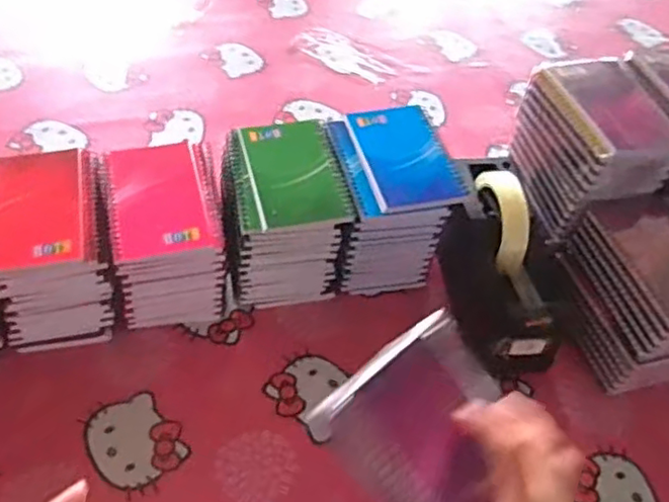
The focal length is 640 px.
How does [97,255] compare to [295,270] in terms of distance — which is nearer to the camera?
[97,255]

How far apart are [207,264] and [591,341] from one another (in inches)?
14.38

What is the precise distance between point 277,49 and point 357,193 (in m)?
0.417

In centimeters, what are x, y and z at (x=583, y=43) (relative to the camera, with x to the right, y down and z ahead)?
(37.5, -31.4, 98.9)

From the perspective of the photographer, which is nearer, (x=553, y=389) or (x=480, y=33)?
(x=553, y=389)

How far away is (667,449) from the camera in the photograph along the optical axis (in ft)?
1.900

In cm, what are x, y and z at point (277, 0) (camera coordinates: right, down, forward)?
(-8.8, -38.7, 98.1)

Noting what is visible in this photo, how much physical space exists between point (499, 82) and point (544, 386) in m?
0.472

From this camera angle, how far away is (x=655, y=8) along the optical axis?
42.14 inches

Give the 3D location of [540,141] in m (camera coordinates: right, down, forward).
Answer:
(0.205, -0.110, 0.651)

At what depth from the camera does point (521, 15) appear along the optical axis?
40.96 inches

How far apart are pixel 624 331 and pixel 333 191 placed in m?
0.287

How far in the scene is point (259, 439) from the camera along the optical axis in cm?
54.6

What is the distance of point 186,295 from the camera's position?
574 mm

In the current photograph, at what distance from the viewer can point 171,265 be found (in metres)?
0.532

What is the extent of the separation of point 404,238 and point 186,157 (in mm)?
218

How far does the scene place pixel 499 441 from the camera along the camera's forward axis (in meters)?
0.387

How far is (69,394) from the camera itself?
1.804ft

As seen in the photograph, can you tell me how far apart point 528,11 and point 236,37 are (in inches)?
18.96

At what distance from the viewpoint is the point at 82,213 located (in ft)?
1.748

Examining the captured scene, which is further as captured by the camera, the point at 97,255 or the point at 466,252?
the point at 466,252

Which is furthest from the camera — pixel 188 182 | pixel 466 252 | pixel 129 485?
pixel 466 252

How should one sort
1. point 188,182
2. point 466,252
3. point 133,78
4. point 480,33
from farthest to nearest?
point 480,33 > point 133,78 > point 466,252 > point 188,182
